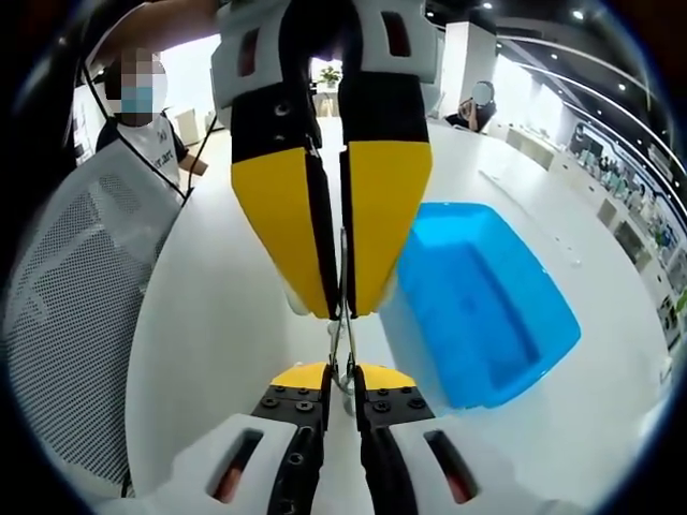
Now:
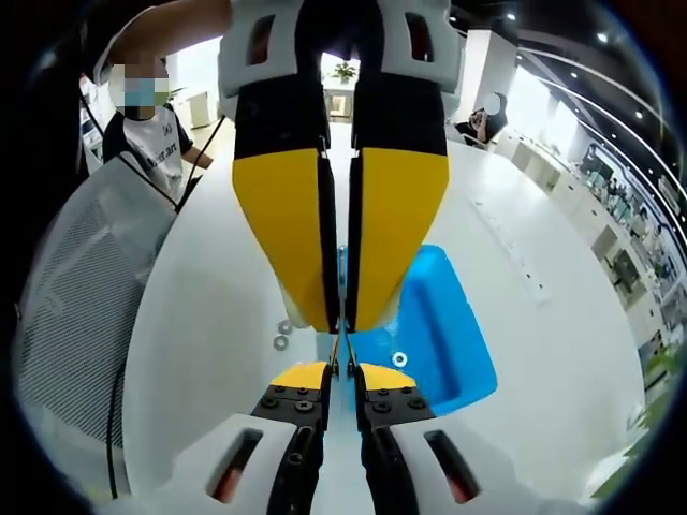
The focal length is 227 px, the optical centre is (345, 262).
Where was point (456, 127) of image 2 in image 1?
[447, 119]
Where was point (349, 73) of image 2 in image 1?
[334, 77]
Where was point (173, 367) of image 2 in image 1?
[188, 378]
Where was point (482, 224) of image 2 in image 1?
[503, 196]
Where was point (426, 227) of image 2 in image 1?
moved
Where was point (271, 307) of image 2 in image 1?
hidden
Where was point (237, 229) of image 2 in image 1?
hidden
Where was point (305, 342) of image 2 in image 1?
[364, 323]
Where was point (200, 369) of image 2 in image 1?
[226, 377]
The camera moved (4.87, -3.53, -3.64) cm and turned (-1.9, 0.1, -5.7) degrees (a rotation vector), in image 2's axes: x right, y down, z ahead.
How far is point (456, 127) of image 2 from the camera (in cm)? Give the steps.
Match in image 1: (447, 119)
Lens distortion: too large to triangulate
Depth ≈ 179.3 cm
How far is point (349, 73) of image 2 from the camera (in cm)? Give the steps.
Match in image 1: (334, 77)
Lens distortion: too large to triangulate
Depth ≈ 214.0 cm
